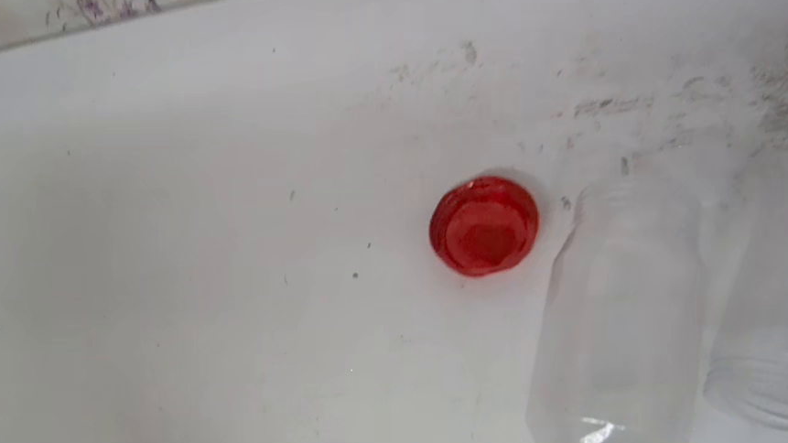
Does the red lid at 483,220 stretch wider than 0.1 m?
No.

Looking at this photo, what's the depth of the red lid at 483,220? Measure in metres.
Approx. 0.388 m.

